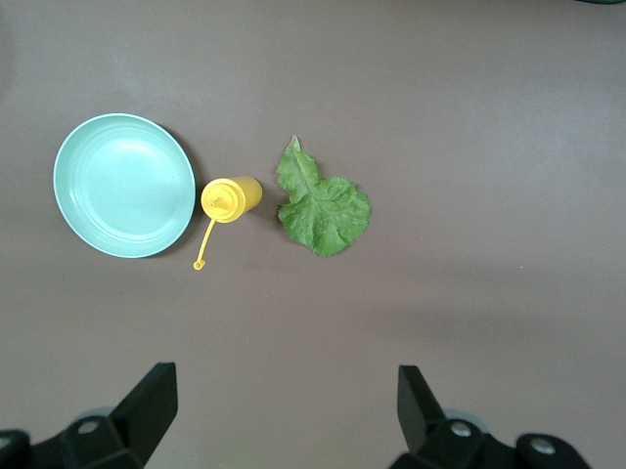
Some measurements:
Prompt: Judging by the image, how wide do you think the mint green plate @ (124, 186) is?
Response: The mint green plate @ (124, 186): about 19.5 cm.

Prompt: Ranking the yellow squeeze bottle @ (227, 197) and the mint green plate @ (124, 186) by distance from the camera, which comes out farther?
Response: The farther one is the mint green plate.

